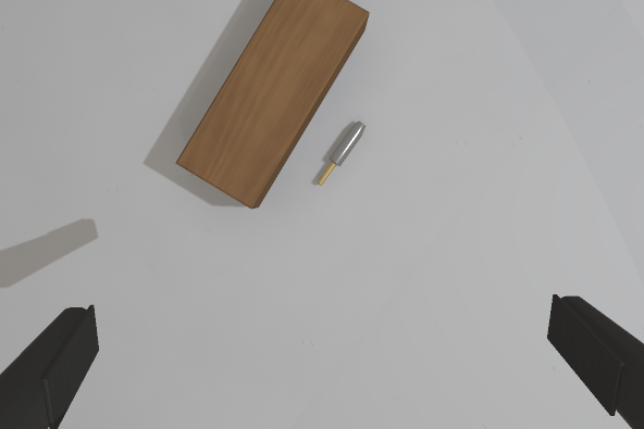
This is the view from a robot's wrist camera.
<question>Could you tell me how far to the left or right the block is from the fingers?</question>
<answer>left by 1.3 cm</answer>
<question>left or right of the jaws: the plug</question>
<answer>right</answer>
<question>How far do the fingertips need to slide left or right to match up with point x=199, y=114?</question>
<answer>left by 6.5 cm</answer>
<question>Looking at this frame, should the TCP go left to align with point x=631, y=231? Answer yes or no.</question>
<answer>no</answer>
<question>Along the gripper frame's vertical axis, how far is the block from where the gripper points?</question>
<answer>up by 2.1 cm</answer>
